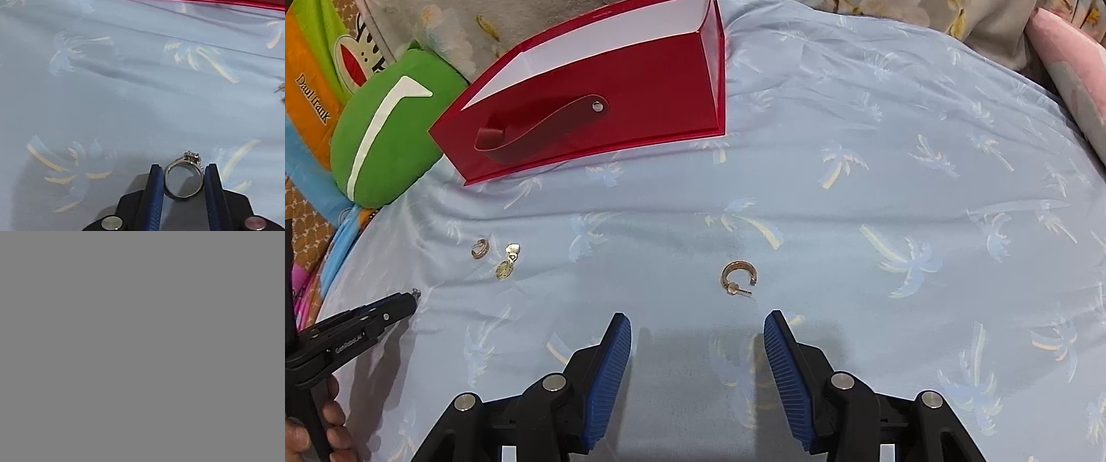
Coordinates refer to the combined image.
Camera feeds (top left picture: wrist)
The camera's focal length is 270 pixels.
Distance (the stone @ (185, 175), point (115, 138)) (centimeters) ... 4
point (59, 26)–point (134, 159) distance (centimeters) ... 14
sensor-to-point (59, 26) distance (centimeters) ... 21
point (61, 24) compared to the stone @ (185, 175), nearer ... stone @ (185, 175)
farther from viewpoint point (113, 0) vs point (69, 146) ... point (113, 0)
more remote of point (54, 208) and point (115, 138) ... point (115, 138)
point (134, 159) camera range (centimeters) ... 14
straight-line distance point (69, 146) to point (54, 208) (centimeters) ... 4
